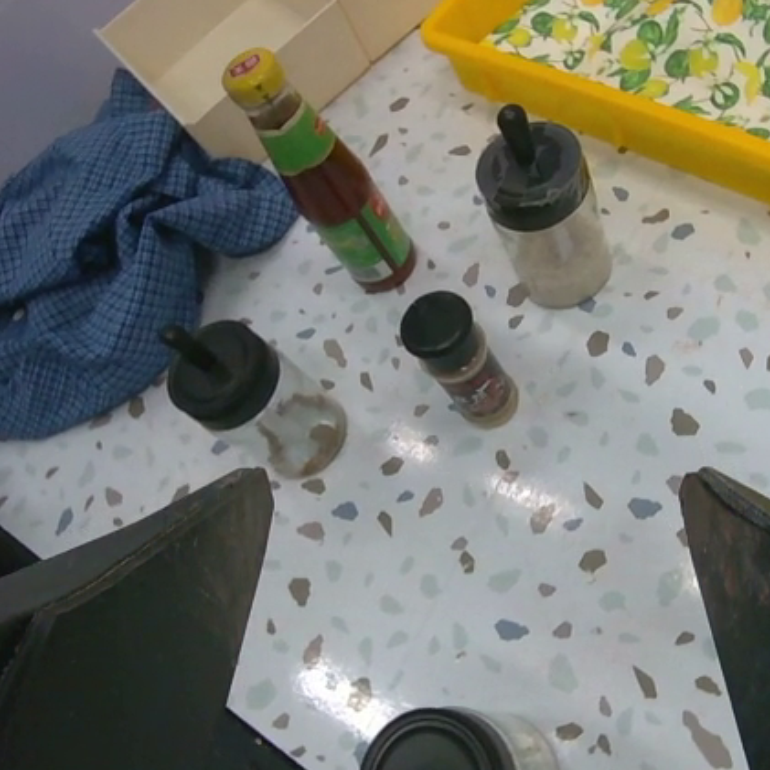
From where the camera stands, is the red sauce bottle at (x=324, y=174) or the blue checked cloth at (x=35, y=315) closer?
the red sauce bottle

Find the distance between the yellow bottle cap at (x=255, y=77) and the camera.
38.2 cm

Distance of the blue checked cloth at (x=35, y=315) relative to the red sauce bottle at (x=324, y=174)?
31.1 cm

The yellow bottle cap at (x=255, y=77) — how wide is it in reality?
3.2 cm

Width across the red sauce bottle at (x=324, y=174), please.
4.4 cm

